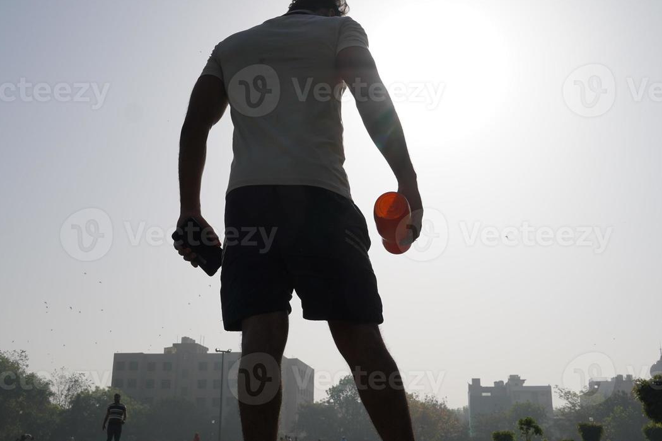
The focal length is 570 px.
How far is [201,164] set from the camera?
2.84m

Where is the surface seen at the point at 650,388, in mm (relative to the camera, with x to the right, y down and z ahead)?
(12289, 6490, 22274)

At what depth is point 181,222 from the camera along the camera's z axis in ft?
8.80

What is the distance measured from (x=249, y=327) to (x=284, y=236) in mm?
405

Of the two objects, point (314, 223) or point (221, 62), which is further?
point (221, 62)

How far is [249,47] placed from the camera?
285 centimetres

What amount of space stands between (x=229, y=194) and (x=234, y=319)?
58 cm

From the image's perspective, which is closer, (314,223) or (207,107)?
(314,223)

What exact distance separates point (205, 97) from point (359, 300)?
1.36 m

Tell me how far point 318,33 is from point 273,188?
88cm

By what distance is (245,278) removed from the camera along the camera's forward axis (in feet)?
7.64

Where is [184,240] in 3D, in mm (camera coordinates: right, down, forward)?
(-689, 92, 2617)

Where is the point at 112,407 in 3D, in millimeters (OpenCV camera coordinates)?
(-5669, 4849, 14122)

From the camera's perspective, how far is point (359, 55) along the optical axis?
278 centimetres

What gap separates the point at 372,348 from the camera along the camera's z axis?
2.30 meters

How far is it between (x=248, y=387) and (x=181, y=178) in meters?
1.12

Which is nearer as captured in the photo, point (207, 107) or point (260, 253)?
point (260, 253)

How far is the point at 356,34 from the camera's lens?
2.87 metres

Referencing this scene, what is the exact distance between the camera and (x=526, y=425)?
2984 centimetres

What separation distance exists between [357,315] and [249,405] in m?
0.57

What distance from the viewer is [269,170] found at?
250 cm
